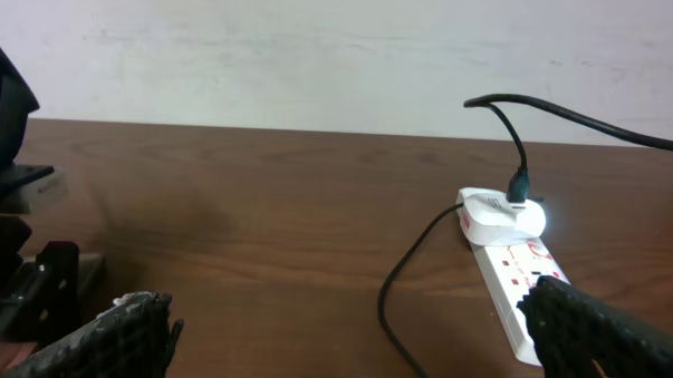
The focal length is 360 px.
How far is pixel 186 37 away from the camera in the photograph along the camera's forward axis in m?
0.537

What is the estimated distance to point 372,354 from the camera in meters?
0.264

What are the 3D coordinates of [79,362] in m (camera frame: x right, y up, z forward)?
(-0.048, -0.033, 0.067)

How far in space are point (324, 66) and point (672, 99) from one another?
1.733 ft

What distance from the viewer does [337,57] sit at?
54.1 cm

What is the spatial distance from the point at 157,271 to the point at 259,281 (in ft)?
0.313

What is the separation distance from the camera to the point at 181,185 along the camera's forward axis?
17.94 inches

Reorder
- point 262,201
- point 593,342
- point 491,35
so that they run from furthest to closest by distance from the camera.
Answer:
point 491,35
point 262,201
point 593,342

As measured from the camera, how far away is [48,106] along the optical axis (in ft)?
2.010

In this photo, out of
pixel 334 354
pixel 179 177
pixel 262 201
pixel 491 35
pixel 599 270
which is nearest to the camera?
pixel 334 354

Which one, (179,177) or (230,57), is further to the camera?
(230,57)

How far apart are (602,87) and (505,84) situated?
145mm

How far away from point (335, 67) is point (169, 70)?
0.262 metres

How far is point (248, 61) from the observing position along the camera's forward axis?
550mm

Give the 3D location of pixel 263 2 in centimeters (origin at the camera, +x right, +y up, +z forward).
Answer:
(-10.2, 26.3, 50.6)

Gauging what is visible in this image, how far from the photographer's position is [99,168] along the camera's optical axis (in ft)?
1.598

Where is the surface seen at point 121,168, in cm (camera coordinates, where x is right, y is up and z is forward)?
(-29.2, 2.7, 48.8)

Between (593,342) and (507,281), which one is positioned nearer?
(593,342)

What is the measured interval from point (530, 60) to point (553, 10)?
0.226 ft

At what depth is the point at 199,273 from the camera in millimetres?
329

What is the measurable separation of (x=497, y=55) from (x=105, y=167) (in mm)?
578

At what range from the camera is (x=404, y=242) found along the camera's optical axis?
0.372 m
